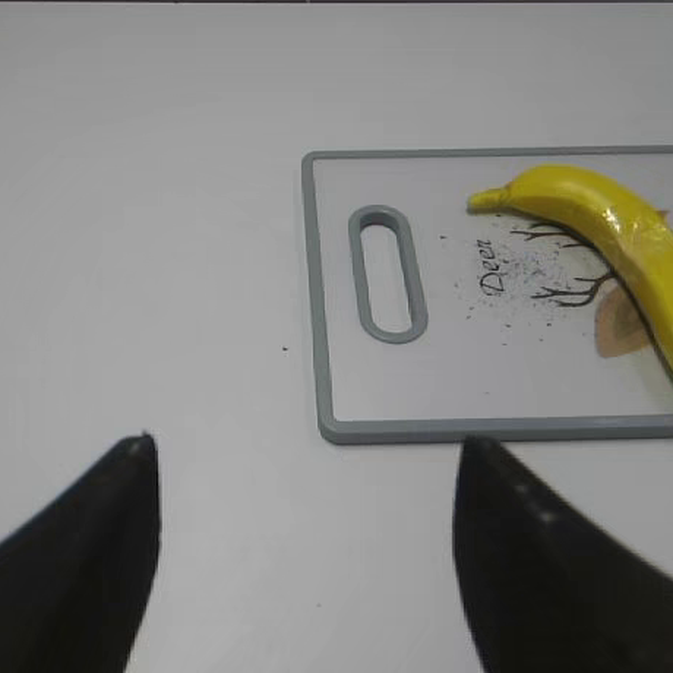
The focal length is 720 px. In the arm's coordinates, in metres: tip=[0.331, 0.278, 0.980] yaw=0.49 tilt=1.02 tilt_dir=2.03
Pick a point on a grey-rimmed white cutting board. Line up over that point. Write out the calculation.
Grey-rimmed white cutting board: at (499, 357)
Spot straight below the gripper: below the picture
Error right in the picture: about 0.123 m
Error up in the picture: about 0.170 m
Picture right, in the arm's axes = (cos(yaw), sin(yaw)) = (cos(0.49), sin(0.49)) = (0.882, 0.471)
Picture up, in the arm's axes = (-sin(yaw), cos(yaw)) = (-0.471, 0.882)
Move = error right * picture right + error up * picture up = 0.123 * (0.882, 0.471) + 0.170 * (-0.471, 0.882) = (0.028, 0.208) m
Goal = tip + move = (0.331, 0.278) + (0.028, 0.208) = (0.359, 0.486) m
Length of the move = sqrt(0.028^2 + 0.208^2) = 0.210 m
Lined up before moving (within 0.02 m)? 0.210 >= 0.02, so no
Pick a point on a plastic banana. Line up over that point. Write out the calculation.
Plastic banana: at (571, 196)
Spot straight below the gripper: below the picture
Error right in the picture: about 0.176 m
Error up in the picture: about 0.275 m
Picture right, in the arm's axes = (cos(yaw), sin(yaw)) = (cos(0.49), sin(0.49)) = (0.882, 0.471)
Picture up, in the arm's axes = (-sin(yaw), cos(yaw)) = (-0.471, 0.882)
Move = error right * picture right + error up * picture up = 0.176 * (0.882, 0.471) + 0.275 * (-0.471, 0.882) = (0.026, 0.325) m
Goal = tip + move = (0.331, 0.278) + (0.026, 0.325) = (0.357, 0.603) m
Length of the move = sqrt(0.026^2 + 0.325^2) = 0.326 m
Lined up before moving (within 0.02 m)? 0.326 >= 0.02, so no
